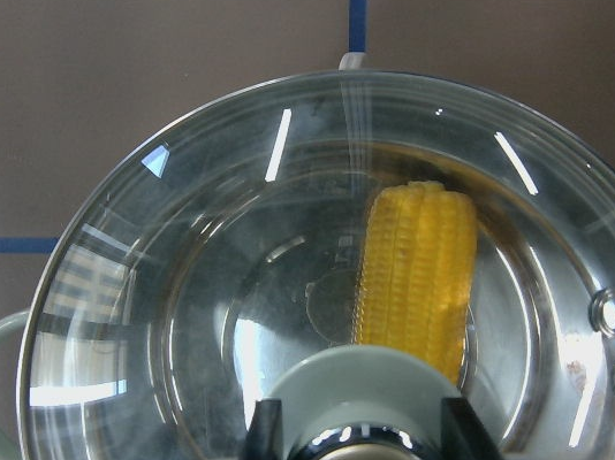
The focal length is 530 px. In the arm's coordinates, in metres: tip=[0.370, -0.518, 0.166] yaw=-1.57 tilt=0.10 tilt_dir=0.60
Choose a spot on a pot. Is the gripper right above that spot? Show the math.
Pot: pixel (200, 274)
Spot straight below the gripper: (361, 427)
Offset right in the picture: about -0.072 m
Offset up in the picture: about 0.039 m
Picture right, in the arm's axes = (cos(yaw), sin(yaw)) = (cos(-1.57), sin(-1.57)) = (0.001, -1.000)
Picture up, in the arm's axes = (-sin(yaw), cos(yaw)) = (1.000, 0.001)
Move = offset right * picture right + offset up * picture up = -0.072 * (0.001, -1.000) + 0.039 * (1.000, 0.001) = (0.039, 0.072) m
New position = tip + move = (0.370, -0.518) + (0.039, 0.072) = (0.409, -0.446) m
Length of the move = sqrt(0.039^2 + 0.072^2) = 0.082 m
Lined up (within 0.02 m)? 0.082 >= 0.02, so no
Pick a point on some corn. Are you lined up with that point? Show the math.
Corn: pixel (422, 230)
Spot straight below the gripper: (361, 427)
Offset right in the picture: about 0.028 m
Offset up in the picture: about 0.058 m
Picture right, in the arm's axes = (cos(yaw), sin(yaw)) = (cos(-1.57), sin(-1.57)) = (0.001, -1.000)
Picture up, in the arm's axes = (-sin(yaw), cos(yaw)) = (1.000, 0.001)
Move = offset right * picture right + offset up * picture up = 0.028 * (0.001, -1.000) + 0.058 * (1.000, 0.001) = (0.058, -0.028) m
New position = tip + move = (0.370, -0.518) + (0.058, -0.028) = (0.428, -0.546) m
Length of the move = sqrt(0.058^2 + (-0.028)^2) = 0.064 m
Lined up (within 0.02 m)? 0.064 >= 0.02, so no
